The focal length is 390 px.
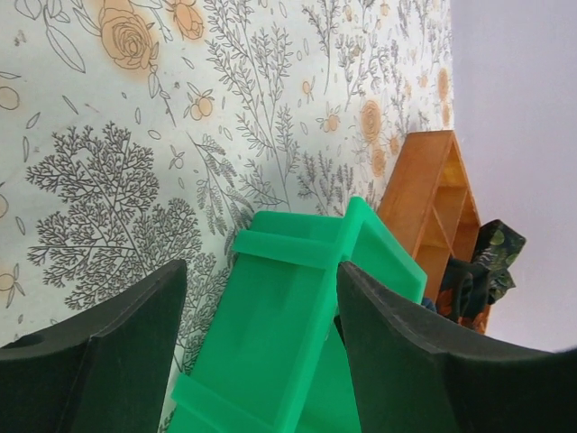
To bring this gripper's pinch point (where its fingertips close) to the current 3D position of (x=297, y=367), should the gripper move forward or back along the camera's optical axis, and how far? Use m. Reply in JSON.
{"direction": "forward", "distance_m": 0.030}

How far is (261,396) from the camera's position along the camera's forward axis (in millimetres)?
183

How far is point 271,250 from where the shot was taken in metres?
0.216

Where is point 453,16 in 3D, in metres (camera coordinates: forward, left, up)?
(0.523, -0.218, 0.264)

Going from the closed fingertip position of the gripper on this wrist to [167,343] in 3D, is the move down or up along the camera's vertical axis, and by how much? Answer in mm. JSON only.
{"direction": "down", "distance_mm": 21}

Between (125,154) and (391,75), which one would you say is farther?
(391,75)

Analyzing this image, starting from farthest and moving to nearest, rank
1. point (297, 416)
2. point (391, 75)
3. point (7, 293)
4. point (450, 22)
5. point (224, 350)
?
point (450, 22) > point (391, 75) > point (224, 350) > point (297, 416) > point (7, 293)

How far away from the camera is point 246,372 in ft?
0.640

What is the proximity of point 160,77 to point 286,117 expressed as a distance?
0.101 m

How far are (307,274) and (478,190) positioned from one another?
480 millimetres

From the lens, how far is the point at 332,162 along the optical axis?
319 millimetres

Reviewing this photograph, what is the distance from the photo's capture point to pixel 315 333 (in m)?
0.182

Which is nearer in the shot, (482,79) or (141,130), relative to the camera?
(141,130)

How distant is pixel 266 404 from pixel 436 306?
0.899 ft

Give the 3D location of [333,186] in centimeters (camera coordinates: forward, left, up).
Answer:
(32.1, -3.6, 2.5)

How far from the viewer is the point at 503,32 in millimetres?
499

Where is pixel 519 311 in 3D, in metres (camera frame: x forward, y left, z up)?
(0.620, -0.361, -0.149)

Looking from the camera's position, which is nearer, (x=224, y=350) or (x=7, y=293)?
(x=7, y=293)

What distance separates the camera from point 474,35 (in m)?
0.519

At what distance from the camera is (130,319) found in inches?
3.51

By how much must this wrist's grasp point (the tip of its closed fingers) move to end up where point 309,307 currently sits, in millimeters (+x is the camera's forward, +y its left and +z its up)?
(42, -20, -24)

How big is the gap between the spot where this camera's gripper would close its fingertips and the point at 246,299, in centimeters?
7.8

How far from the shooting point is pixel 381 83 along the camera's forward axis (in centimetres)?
37.6

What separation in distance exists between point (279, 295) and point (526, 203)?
48.9cm

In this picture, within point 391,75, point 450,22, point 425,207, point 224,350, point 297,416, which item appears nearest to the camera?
point 297,416

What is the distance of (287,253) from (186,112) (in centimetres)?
9.3

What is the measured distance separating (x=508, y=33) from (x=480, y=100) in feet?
0.276
